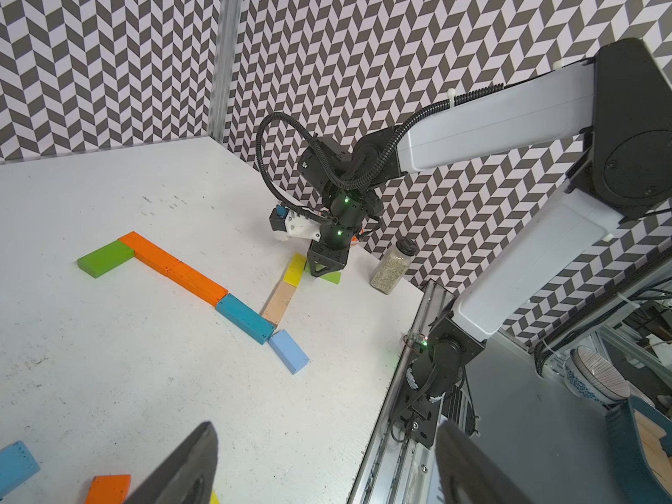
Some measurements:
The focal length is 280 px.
Report the distance the wood block located at column 110, row 487 lies ahead of the fingertips along the gripper's heading. [inches] A rough figure will do. 3
Does the end effector have to travel left to line up with the green block located at column 104, row 259? Yes or no? Yes
Moving forward 8 inches along where it's aimed, does the hand stay short of the yellow block located at column 294, row 273? Yes or no? Yes
Relative to the gripper, how far over to the left or right is the wood block located at column 110, row 487 (inches)? A rough figure will do. Count right as positive. -7
How should the TCP move vertically in its camera image, up or down, to point straight at the wood block located at column 110, row 487? down
To grab the yellow block located at column 294, row 273, do I steer left or right? left
how far is the green block located at column 104, row 259 in front of gripper along the direction its pointing
[inches] A rough figure will do. 12
